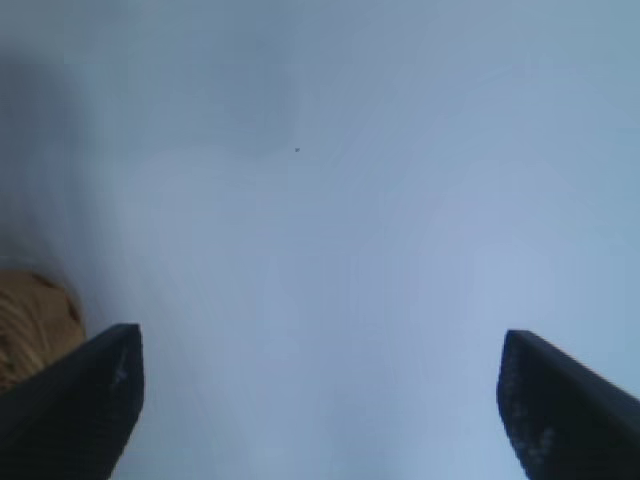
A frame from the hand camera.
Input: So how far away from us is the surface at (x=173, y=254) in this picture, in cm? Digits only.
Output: 28.2
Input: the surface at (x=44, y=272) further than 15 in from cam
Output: No
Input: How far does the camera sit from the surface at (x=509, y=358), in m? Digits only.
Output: 0.117
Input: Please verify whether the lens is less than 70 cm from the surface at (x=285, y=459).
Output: Yes
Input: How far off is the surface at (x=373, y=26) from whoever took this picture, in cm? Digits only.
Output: 25.4
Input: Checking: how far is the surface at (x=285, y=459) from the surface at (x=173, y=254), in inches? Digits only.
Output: 5.7
